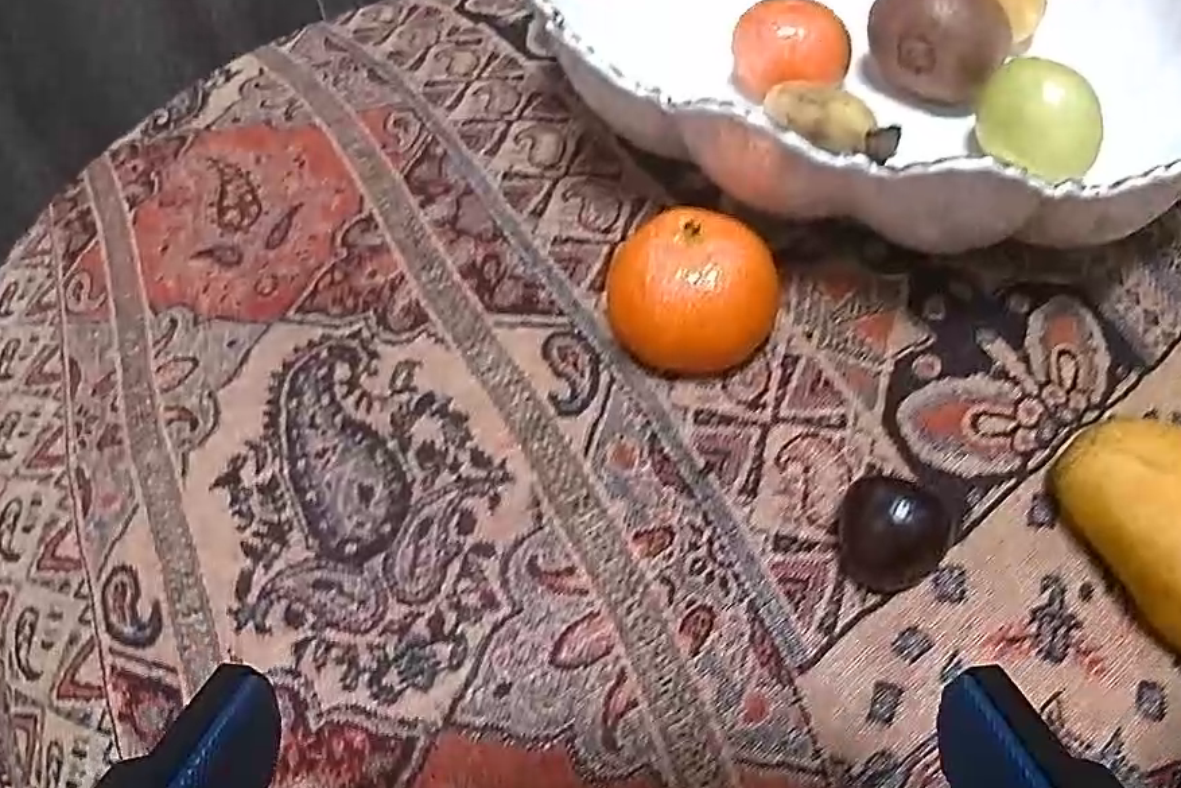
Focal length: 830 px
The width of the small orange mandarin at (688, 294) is 5 centimeters.
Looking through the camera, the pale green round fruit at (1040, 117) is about 23 centimeters away.
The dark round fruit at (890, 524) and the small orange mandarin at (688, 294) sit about 8 centimeters from each other.
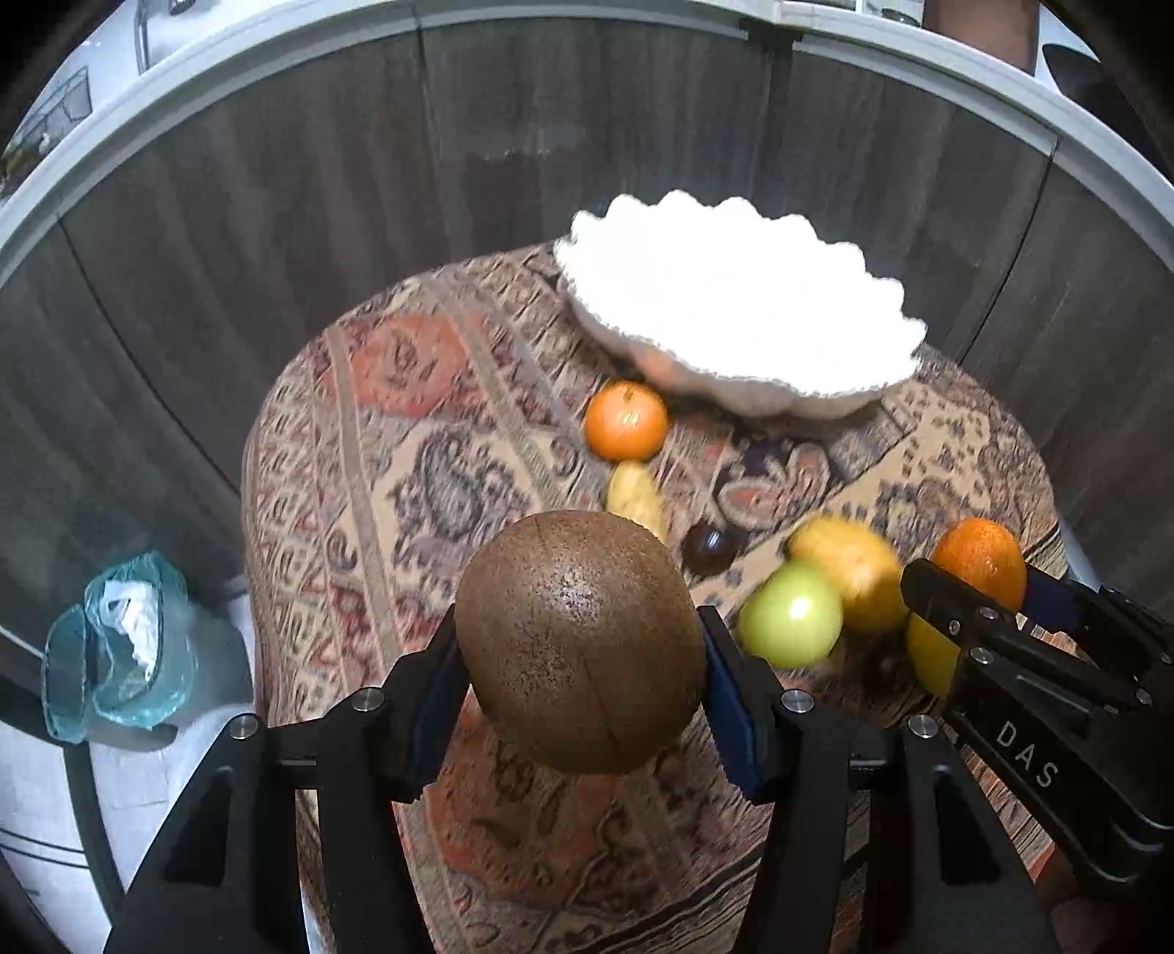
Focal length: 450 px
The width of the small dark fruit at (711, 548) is 3 centimeters.
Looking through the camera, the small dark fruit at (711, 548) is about 21 centimeters away.
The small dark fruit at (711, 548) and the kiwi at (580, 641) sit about 15 centimeters from each other.
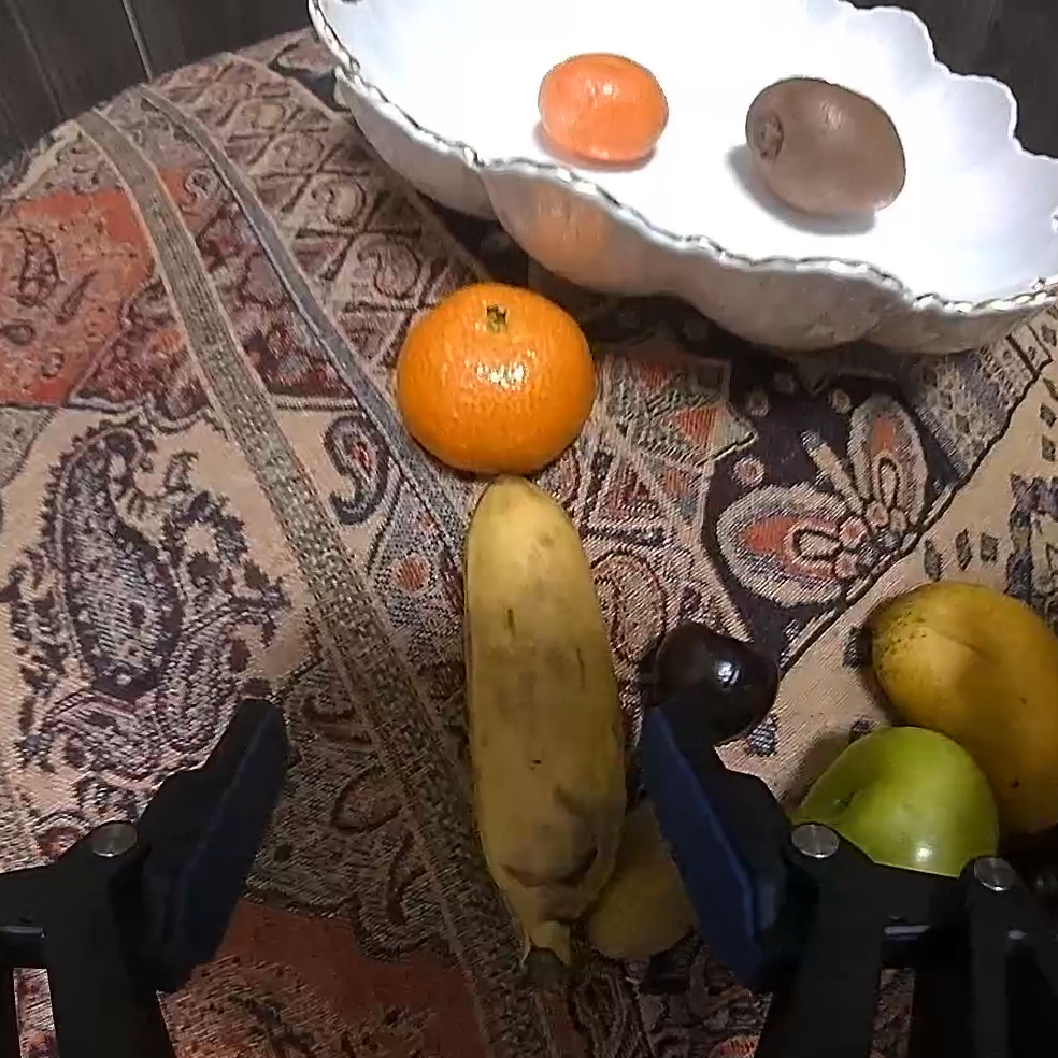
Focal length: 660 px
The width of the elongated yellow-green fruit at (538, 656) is 3 centimeters.
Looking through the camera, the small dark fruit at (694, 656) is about 13 centimeters away.
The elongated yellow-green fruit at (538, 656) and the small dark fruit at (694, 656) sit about 3 centimeters from each other.
